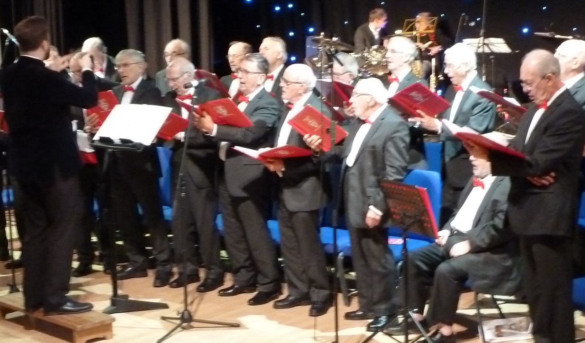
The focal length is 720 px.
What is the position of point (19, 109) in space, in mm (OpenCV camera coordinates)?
(-1487, -337, 3900)

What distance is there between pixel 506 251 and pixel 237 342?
1.57 meters

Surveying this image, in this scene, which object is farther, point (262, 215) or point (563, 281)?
point (262, 215)

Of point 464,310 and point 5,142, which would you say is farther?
point 5,142

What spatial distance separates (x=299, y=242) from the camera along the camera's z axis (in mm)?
4527

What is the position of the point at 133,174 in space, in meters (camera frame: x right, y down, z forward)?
(-1.16, 0.02, 5.21)

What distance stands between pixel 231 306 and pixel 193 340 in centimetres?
69

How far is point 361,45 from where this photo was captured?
794 centimetres

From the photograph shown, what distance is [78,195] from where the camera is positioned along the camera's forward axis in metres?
4.12

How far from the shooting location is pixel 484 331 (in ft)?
12.7

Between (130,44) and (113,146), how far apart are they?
5094 millimetres

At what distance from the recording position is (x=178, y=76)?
492cm

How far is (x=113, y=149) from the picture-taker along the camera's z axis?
4148mm

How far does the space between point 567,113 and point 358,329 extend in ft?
5.79

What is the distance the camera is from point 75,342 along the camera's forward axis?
3988 mm

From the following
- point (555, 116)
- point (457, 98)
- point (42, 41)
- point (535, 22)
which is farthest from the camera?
point (535, 22)

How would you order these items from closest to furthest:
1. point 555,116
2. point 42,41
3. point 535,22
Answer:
point 555,116
point 42,41
point 535,22

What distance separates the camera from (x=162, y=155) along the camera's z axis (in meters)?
5.74

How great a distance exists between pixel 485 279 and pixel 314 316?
1.18 metres

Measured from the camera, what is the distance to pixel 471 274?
3.76 m

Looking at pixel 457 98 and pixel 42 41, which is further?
pixel 457 98

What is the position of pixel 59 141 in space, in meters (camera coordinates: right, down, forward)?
(-1.28, -0.16, 3.92)

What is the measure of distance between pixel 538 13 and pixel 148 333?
579 centimetres
